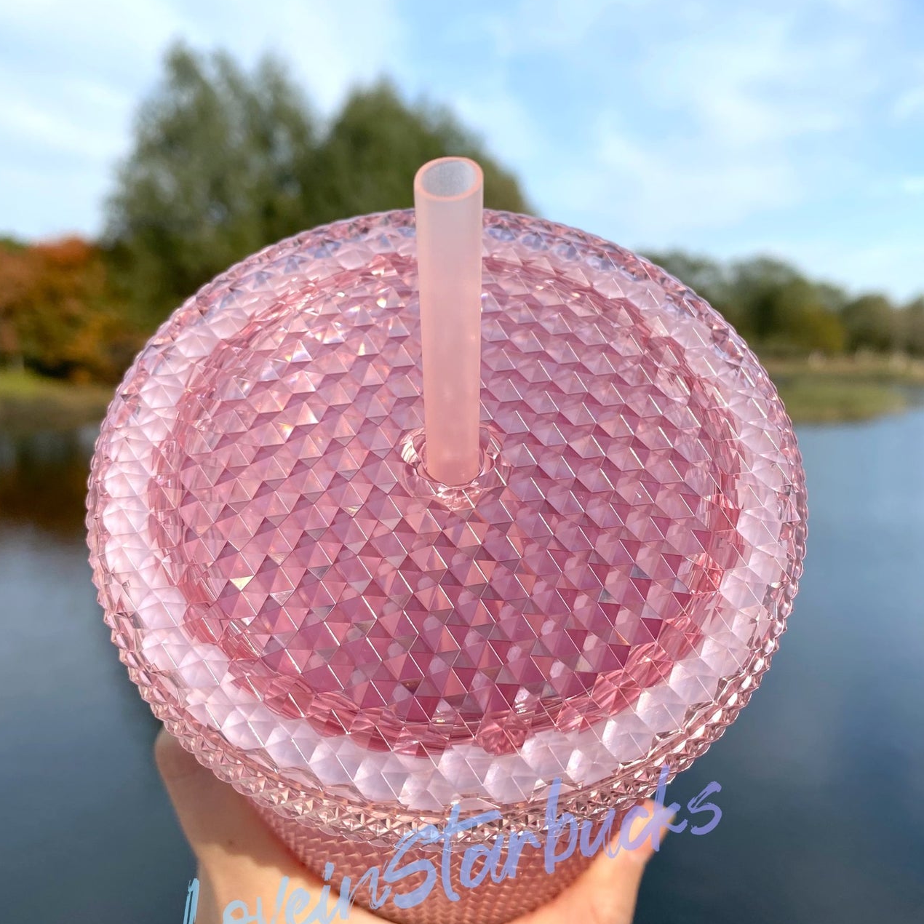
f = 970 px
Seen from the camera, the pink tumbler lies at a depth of 0.149 meters.
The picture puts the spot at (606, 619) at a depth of 0.150 meters.
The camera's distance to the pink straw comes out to 0.137 meters.
